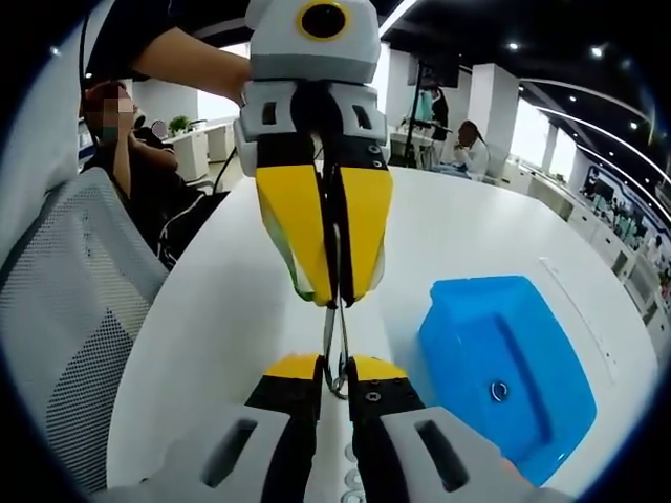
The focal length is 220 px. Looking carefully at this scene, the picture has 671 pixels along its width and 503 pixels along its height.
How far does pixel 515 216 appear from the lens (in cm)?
44.3

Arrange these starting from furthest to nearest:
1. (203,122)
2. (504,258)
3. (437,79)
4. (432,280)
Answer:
1. (203,122)
2. (437,79)
3. (504,258)
4. (432,280)

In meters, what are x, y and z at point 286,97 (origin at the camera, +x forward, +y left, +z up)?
(0.095, 0.027, 0.085)

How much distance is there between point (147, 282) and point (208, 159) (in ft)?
13.53

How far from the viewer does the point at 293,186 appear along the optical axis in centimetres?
8.0

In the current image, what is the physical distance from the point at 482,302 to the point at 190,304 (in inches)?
10.75

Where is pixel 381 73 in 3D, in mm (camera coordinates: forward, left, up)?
(2818, -757, 3175)

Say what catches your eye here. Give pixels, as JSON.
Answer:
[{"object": "thin metal tweezers", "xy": [333, 330]}]

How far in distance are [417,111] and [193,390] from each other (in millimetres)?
1948

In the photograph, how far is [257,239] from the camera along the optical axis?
10.52 inches

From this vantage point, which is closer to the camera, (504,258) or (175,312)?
(175,312)

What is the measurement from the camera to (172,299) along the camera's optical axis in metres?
0.17

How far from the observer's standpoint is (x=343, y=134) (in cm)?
9.2

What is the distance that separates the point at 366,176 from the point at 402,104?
416.1cm

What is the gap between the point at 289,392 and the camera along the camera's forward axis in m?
0.07

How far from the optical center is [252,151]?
0.276 feet

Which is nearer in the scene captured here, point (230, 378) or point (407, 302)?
point (230, 378)

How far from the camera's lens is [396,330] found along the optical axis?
0.18 meters
